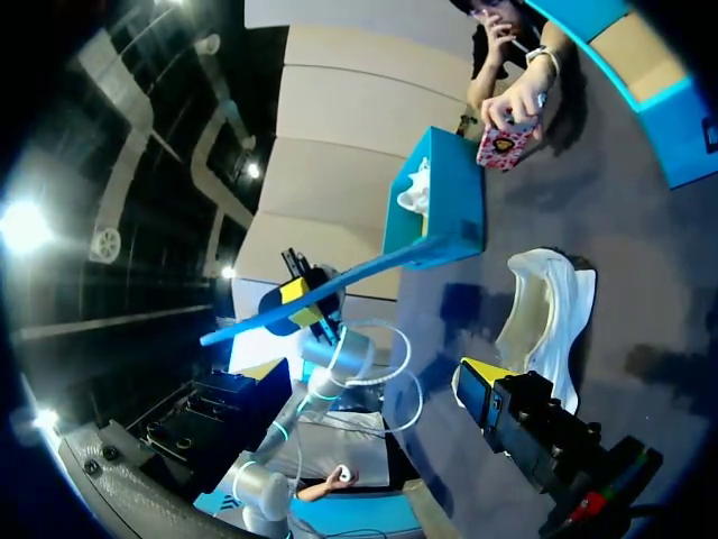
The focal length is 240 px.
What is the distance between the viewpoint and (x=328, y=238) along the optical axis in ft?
6.896

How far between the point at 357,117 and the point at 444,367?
221.7 cm

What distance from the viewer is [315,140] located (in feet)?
6.795

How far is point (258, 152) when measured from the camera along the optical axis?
15.090 feet

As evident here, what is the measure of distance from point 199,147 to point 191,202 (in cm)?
114.1

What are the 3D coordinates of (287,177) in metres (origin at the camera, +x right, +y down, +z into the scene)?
(-0.859, -0.966, 2.074)

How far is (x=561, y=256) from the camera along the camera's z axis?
217 millimetres

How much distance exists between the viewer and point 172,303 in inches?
138.17

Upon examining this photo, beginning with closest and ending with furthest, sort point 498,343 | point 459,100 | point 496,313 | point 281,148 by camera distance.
point 498,343, point 496,313, point 459,100, point 281,148

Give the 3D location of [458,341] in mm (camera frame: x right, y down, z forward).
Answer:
(196, 155, 518)

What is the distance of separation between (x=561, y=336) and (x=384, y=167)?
2317 millimetres

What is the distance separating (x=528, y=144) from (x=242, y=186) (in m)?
5.950

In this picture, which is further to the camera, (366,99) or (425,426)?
(366,99)

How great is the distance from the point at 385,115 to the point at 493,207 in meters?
1.968

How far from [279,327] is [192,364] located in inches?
242.84

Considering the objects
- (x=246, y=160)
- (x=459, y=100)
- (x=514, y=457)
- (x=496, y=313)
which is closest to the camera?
(x=514, y=457)

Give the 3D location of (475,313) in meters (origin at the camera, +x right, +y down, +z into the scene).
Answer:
(0.216, 0.081, 0.475)

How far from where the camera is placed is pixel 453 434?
43.3 cm

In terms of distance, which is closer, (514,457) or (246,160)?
(514,457)

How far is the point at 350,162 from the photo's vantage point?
2.147 metres

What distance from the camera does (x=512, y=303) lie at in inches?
14.40

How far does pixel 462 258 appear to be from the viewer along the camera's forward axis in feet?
1.807

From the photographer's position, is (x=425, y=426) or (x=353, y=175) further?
(x=353, y=175)
